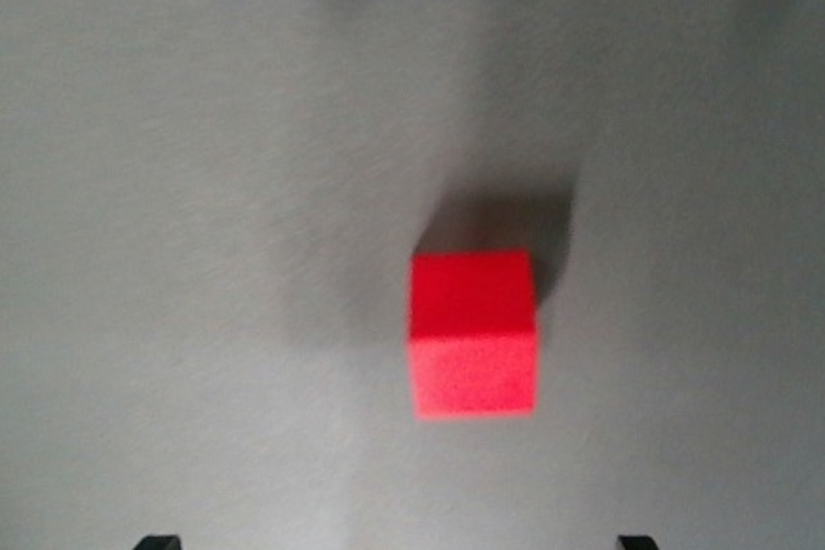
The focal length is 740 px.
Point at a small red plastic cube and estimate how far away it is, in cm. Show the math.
Position in the image: (472, 337)
Endpoints: (469, 254), (476, 416)
Size in the image = √((476 - 469)² + (416 - 254)²) = 162 px
Actual size ≈ 4.7 cm
Depth = focal length × actual size / size in the image = 740 × 4.7 / 162 = 21.5 cm
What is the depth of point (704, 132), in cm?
19.0
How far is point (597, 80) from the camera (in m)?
0.181
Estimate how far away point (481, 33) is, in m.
0.172
